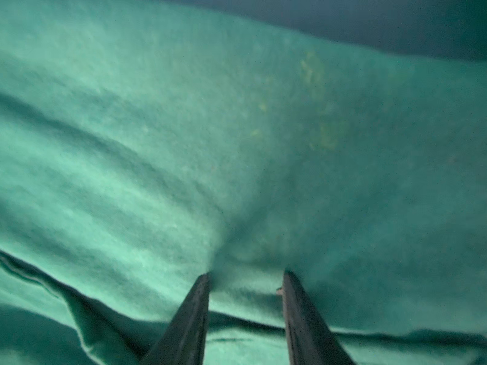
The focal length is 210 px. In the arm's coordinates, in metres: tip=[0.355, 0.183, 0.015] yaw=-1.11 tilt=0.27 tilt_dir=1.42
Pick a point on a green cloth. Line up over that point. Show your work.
Green cloth: pixel (169, 142)
Going straight down, the gripper lands at: (242, 278)
Error right in the image ≈ -0.027 m
Error up in the image ≈ 0.063 m
Image right, in the arm's axes = (cos(yaw), sin(yaw)) = (cos(-1.11), sin(-1.11)) = (0.445, -0.896)
Image up, in the arm's axes = (-sin(yaw), cos(yaw)) = (0.896, 0.445)
Move = error right × image right + error up × image up = -0.027 × (0.445, -0.896) + 0.063 × (0.896, 0.445) = (0.044, 0.052) m
Target = tip + move = (0.355, 0.183) + (0.044, 0.052) = (0.399, 0.235) m
Length of the move = √(0.044² + 0.052²) = 0.068 m
Already lined up (within 0.02 m)? 0.068 ≥ 0.02, so no
